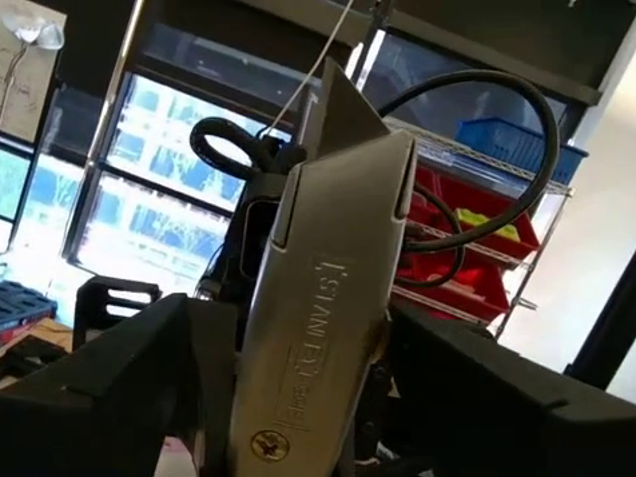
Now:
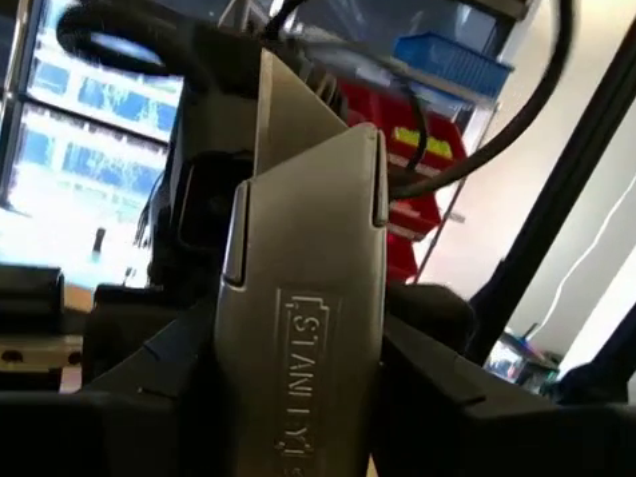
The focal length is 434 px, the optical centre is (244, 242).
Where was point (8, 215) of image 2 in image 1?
[76, 271]
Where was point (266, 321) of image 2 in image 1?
moved
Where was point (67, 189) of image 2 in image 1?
[132, 248]
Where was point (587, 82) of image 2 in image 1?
out of view
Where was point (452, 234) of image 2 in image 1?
[521, 319]
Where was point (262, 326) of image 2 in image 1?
moved
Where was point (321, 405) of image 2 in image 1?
moved
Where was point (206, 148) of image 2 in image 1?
moved
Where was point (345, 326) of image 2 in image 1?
on the gripper
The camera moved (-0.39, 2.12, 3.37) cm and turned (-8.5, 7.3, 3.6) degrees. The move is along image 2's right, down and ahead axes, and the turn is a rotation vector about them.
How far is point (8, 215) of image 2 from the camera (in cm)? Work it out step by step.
Match in image 1: (76, 271)
Lens distortion: small
Corrected for the turn = (76, 271) rotated by (8.5, -7.3, -3.6) degrees = (9, 219)
Disparity in y = 219 - 215 = 4 px, too small to triangulate
Estimated depth ≈ 267.1 cm
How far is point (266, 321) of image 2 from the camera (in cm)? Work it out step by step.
Match in image 1: it moved, so can't triangulate
Estimated depth ≈ 7.5 cm
